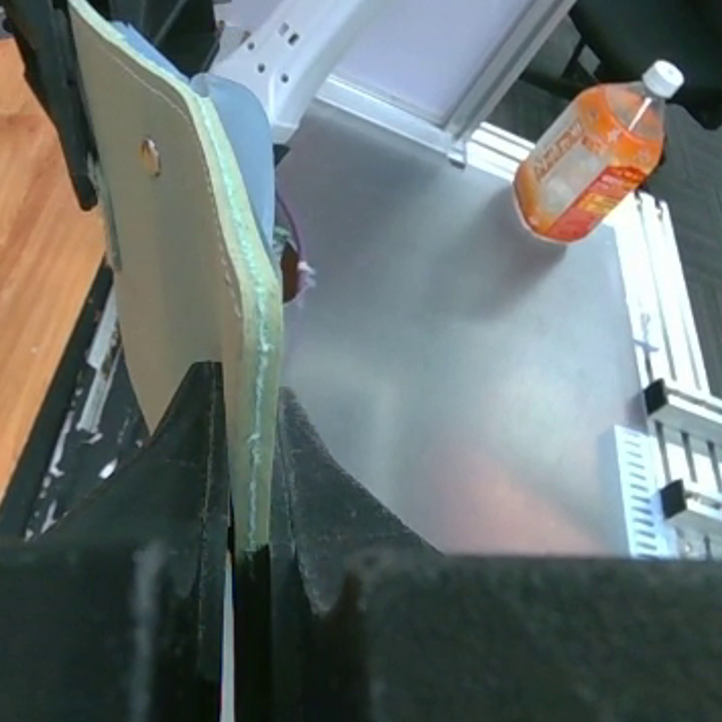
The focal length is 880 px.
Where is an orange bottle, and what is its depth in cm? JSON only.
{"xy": [590, 159], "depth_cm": 83.4}
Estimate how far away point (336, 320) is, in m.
0.75
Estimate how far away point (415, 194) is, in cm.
88.8
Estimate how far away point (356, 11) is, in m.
0.57
